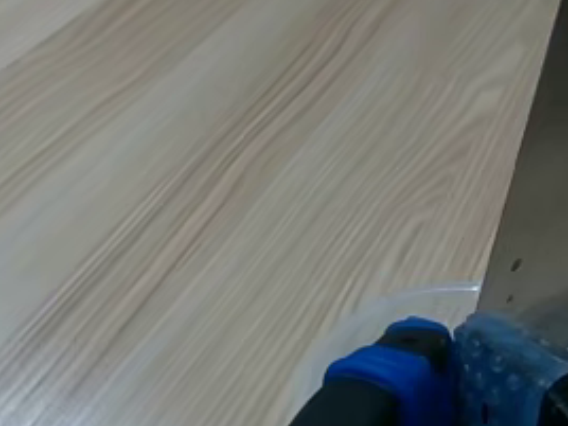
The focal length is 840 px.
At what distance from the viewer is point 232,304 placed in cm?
34.5

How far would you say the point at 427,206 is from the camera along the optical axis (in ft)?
1.280

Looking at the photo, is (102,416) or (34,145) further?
(34,145)

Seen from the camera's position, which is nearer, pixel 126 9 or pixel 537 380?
pixel 537 380

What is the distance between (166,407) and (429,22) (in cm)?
31.7

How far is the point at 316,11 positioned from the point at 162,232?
8.46 inches

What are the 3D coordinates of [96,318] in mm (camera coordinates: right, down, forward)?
(-74, 43, 340)

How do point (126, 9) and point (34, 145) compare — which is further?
point (126, 9)

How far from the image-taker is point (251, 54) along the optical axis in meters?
0.495

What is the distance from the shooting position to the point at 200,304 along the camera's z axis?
0.345 metres

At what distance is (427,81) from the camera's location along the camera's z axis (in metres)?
0.473

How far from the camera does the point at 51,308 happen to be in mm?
345

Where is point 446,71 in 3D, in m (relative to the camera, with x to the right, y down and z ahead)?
(0.093, -0.080, 0.480)

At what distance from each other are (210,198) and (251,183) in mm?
21

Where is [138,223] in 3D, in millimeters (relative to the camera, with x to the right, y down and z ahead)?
(-64, 6, 383)

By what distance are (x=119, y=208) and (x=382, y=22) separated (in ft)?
0.721

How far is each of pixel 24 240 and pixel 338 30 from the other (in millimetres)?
233

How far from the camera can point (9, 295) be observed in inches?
13.79

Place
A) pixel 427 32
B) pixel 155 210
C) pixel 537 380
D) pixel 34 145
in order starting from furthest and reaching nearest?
pixel 427 32
pixel 34 145
pixel 155 210
pixel 537 380

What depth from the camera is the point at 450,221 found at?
38.2 centimetres

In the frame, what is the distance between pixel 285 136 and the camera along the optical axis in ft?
1.420

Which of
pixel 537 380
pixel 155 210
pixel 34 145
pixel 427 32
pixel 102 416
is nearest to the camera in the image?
pixel 537 380

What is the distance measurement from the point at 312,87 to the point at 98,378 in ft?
0.710
